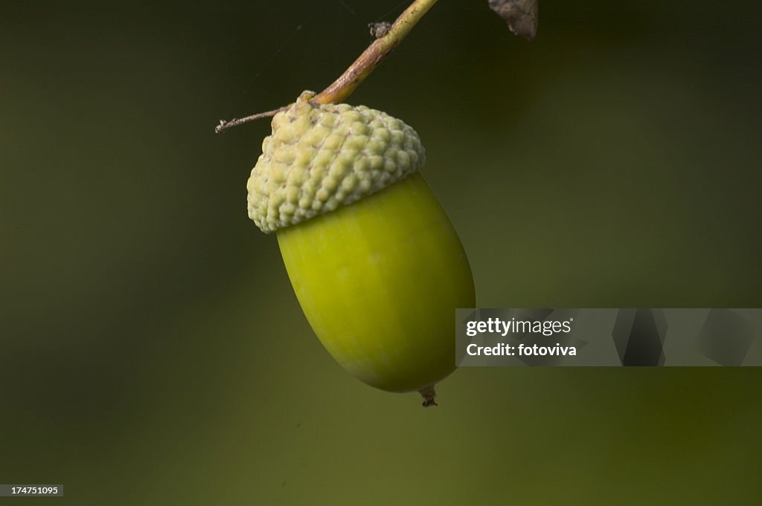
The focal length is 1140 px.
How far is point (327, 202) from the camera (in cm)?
10.9
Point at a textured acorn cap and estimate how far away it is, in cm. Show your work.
Pixel: (327, 161)
Opposite edges: (249, 190), (412, 129)
Apparent span = √((412 - 249)² + (190 - 129)²) = 174 px
Physical span ≈ 1.7 cm
Distance = focal length × physical span / apparent span = 1140 × 1.7 / 174 = 11.1 cm
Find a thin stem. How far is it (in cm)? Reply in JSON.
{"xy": [246, 119], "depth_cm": 11.3}
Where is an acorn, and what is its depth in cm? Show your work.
Pixel: (362, 242)
Opposite edges: (298, 98), (434, 402)
Apparent span = √((434 - 298)² + (402 - 98)²) = 333 px
Physical span ≈ 3.2 cm
Distance = focal length × physical span / apparent span = 1140 × 3.2 / 333 = 11.0 cm
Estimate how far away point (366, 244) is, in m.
0.11
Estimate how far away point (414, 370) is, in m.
0.11
